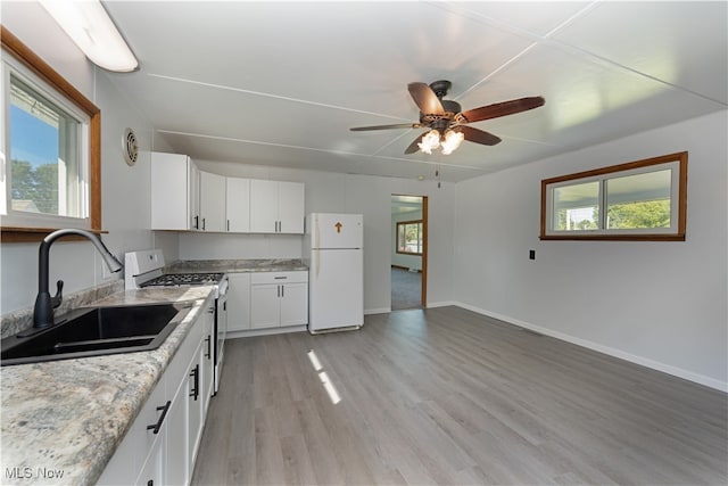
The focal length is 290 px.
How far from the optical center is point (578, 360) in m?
3.04

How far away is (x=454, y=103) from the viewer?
2.03 metres

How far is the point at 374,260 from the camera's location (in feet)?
16.2

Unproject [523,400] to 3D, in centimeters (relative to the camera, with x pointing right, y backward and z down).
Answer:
(128, -230, 125)

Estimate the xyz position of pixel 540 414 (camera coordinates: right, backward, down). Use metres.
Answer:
(1.30, -2.11, 1.26)

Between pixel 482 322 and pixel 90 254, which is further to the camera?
pixel 482 322

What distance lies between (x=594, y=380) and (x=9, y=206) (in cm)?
399

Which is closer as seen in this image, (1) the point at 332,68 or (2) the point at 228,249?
(1) the point at 332,68

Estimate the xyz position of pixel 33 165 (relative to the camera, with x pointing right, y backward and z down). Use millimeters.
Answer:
(-1452, -1268, -340)

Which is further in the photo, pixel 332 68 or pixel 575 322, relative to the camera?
pixel 575 322

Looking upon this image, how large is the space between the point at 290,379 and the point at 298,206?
2.34 m

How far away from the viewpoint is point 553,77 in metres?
1.93

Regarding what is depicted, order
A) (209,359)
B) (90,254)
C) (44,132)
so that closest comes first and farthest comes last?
(44,132) → (90,254) → (209,359)

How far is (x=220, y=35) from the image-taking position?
1.56m

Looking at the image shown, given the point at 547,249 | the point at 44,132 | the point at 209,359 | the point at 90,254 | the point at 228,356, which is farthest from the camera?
the point at 547,249

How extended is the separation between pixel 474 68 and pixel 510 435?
2.38m

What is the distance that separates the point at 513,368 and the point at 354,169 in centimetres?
331

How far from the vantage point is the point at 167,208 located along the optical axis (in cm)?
273

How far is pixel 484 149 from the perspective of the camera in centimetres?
345

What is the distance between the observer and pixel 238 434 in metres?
1.88

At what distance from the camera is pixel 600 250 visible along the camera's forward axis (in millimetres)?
3297

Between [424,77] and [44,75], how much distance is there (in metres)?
1.96

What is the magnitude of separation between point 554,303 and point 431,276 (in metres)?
1.99
